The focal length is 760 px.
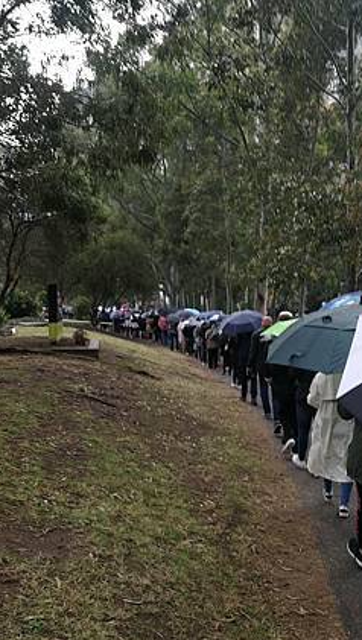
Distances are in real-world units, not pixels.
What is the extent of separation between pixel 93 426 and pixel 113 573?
3594 millimetres

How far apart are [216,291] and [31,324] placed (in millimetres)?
30269

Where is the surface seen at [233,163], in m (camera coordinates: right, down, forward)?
(2.21, -6.61, 32.16)

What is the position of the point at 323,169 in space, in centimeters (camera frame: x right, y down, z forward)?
(443, -469, 2375)

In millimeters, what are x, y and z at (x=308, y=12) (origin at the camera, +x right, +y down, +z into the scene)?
(3212, -7771, 19349)

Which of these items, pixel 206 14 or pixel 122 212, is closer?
pixel 206 14

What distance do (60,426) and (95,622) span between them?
151 inches

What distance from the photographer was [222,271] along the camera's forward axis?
4422 centimetres

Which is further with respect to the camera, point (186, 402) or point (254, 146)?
point (254, 146)

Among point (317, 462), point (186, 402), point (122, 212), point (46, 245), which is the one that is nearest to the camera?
point (317, 462)

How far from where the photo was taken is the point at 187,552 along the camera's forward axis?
553 centimetres

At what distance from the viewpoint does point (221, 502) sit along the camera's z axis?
7250mm

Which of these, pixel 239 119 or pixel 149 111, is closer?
pixel 149 111

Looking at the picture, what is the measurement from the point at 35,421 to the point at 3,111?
7.18 metres

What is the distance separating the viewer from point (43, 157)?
13897 millimetres

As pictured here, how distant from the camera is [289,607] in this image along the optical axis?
5.05m

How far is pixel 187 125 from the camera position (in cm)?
2887

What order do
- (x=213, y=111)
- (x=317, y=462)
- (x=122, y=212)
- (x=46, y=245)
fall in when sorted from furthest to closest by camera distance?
(x=122, y=212)
(x=213, y=111)
(x=46, y=245)
(x=317, y=462)

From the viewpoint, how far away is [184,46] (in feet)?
63.4

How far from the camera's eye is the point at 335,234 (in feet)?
55.9

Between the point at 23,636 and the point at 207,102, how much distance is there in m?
26.1

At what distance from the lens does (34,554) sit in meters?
4.64

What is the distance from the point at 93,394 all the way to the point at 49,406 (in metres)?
1.59
